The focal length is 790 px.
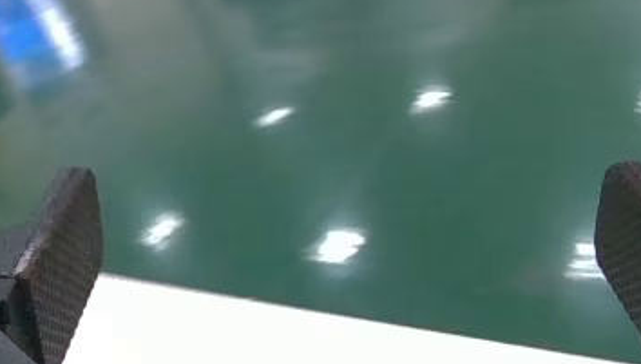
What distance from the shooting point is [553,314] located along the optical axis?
4.964ft

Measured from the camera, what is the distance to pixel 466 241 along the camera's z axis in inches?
69.11

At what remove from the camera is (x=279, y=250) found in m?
1.959

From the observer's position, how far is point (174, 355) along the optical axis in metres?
0.660

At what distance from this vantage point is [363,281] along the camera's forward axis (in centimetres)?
176.3

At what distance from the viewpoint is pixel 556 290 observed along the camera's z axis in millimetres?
1553
